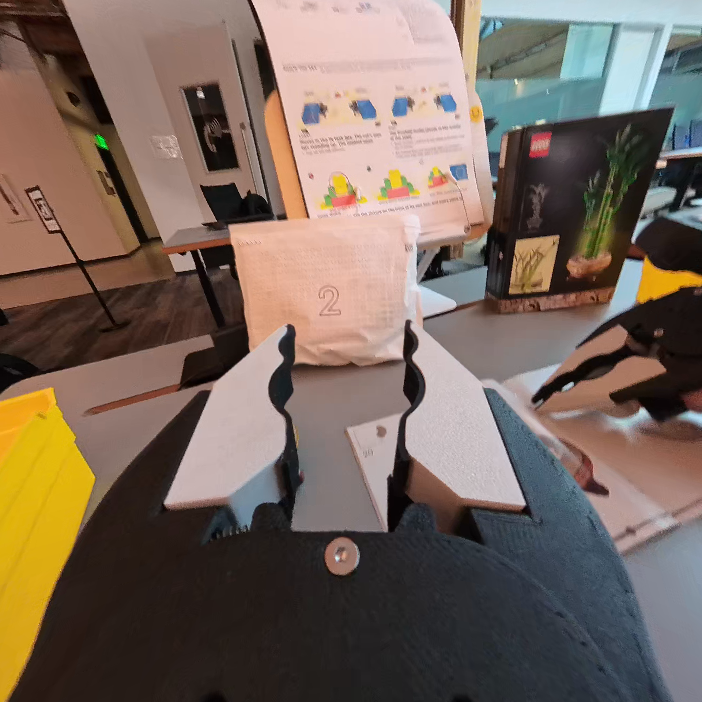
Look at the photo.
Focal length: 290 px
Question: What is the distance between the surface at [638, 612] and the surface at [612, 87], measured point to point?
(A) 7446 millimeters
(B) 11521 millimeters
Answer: (A)

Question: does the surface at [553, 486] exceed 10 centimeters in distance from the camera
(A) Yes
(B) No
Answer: (B)

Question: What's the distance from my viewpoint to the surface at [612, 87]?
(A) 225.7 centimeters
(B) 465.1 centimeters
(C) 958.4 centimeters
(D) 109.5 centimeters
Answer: (B)

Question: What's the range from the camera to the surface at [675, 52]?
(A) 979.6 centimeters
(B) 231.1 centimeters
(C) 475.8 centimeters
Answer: (C)

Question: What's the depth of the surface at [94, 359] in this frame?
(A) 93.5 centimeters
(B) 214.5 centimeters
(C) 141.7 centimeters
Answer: (B)

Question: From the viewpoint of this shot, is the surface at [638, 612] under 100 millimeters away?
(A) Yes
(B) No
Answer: (A)

